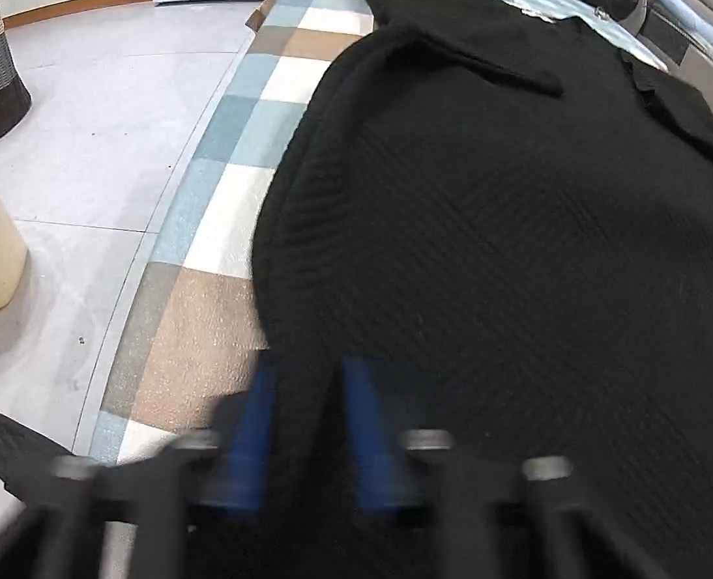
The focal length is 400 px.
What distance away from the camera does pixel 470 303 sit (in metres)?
0.15

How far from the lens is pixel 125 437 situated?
0.12m

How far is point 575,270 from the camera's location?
17.5 centimetres

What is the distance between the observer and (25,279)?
0.68 metres

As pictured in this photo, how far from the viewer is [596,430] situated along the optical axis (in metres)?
0.13

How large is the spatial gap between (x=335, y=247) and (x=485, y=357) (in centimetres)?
7.2

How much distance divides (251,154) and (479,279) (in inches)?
5.29

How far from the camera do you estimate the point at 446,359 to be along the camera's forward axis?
0.464ft

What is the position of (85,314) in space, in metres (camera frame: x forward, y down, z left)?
(0.666, 0.061, 0.535)

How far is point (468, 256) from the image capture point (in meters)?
0.17

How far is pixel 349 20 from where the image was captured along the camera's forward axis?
0.33 m

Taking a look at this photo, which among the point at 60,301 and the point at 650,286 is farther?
the point at 60,301

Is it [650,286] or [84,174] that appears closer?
[650,286]

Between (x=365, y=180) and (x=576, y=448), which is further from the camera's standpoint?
(x=365, y=180)

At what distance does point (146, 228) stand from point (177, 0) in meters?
1.69

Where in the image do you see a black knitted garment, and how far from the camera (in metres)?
[549,268], 0.172 metres

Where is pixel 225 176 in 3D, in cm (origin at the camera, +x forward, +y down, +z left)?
(19.3, -5.8, 6.7)

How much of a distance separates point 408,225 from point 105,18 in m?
2.43

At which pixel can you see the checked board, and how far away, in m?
(255, 66), 0.261 m
